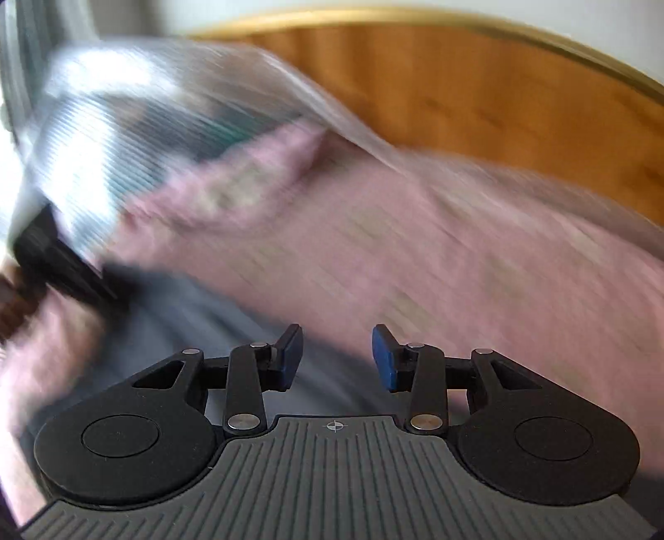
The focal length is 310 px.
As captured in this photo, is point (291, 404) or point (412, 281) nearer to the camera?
point (291, 404)

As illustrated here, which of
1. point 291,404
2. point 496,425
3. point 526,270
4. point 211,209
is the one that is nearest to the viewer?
point 496,425

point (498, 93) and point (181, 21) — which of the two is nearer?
point (498, 93)

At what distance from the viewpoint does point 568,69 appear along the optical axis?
232 millimetres

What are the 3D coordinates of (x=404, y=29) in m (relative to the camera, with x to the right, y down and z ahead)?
(0.086, -0.291, 0.312)

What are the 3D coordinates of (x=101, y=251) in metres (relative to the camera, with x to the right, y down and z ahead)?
(-0.387, -0.017, 0.414)

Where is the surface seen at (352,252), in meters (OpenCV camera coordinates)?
(0.018, -0.010, 0.351)

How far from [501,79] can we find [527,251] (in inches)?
8.21

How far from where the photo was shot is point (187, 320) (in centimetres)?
30.3

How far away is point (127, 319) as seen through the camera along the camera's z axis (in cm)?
31.6

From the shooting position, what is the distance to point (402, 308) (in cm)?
29.8

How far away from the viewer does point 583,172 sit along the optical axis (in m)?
0.303

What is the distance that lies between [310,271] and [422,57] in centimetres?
30.1

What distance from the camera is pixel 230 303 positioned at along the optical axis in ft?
0.986

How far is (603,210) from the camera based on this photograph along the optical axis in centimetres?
30.5

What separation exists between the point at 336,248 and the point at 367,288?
6.6 cm

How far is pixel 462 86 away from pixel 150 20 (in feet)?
2.328

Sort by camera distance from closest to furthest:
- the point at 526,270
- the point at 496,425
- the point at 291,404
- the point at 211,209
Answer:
the point at 496,425 < the point at 291,404 < the point at 526,270 < the point at 211,209

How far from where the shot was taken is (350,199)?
410 millimetres

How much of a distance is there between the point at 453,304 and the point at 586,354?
0.156 meters

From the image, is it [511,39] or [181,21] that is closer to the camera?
[511,39]

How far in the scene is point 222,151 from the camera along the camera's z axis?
1.618 ft

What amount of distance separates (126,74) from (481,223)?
0.669m
